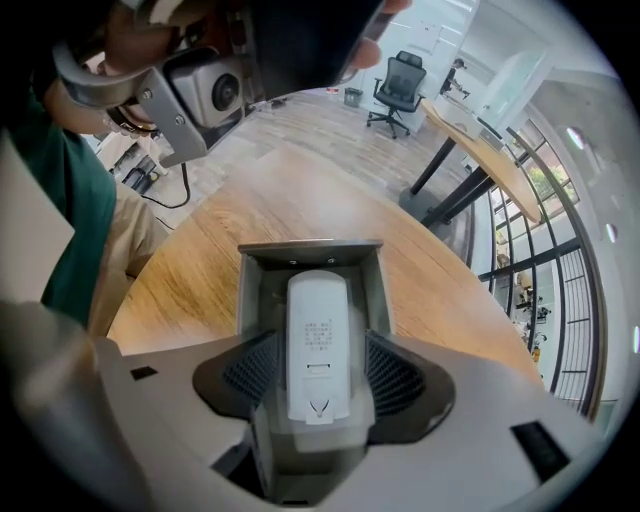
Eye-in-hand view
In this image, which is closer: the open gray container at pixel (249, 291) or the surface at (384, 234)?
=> The open gray container at pixel (249, 291)
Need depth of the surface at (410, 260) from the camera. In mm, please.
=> 176 mm
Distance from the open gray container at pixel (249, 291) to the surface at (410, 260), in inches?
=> 7.3 in
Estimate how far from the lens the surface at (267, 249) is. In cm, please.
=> 11.1 cm
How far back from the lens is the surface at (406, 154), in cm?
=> 149.6 cm
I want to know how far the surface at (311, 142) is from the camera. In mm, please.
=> 1382 mm
